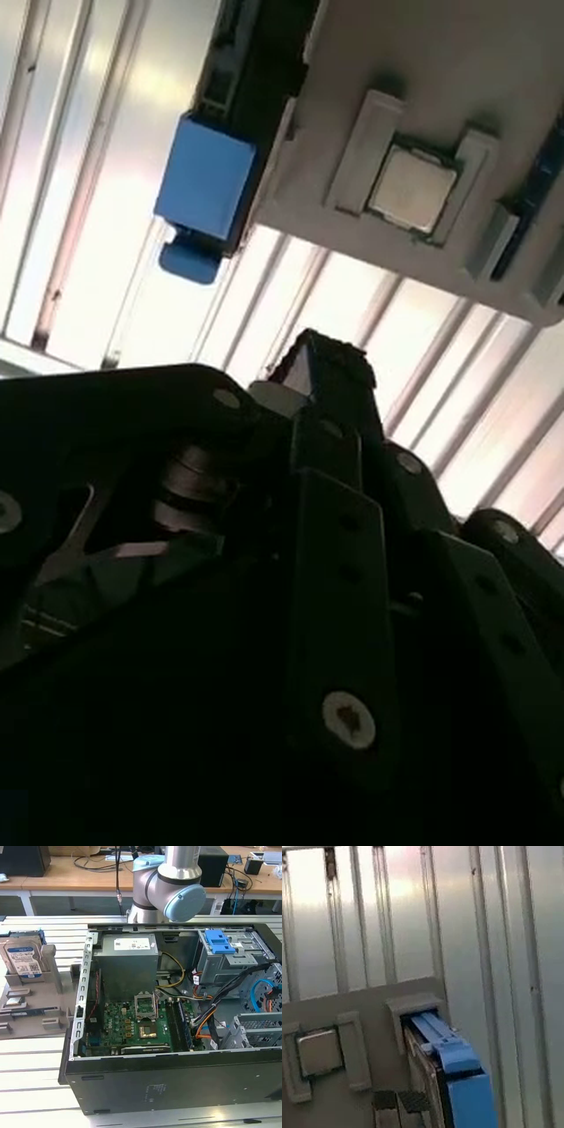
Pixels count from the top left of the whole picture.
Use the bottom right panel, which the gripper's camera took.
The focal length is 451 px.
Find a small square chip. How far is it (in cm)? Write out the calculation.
Location: (317, 1052)
Endpoints: (316, 1032), (323, 1074)
Size in the image = √((323 - 316)² + (1074 - 1032)²) = 43 px
Physical size ≈ 3.4 cm
Distance from the camera = focal length · physical size / size in the image = 451 · 3.4 / 43 = 35.7 cm
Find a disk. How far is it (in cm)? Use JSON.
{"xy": [445, 1081], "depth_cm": 21.1}
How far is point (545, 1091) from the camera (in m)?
0.38
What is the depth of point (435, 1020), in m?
0.29
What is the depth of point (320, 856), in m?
0.37
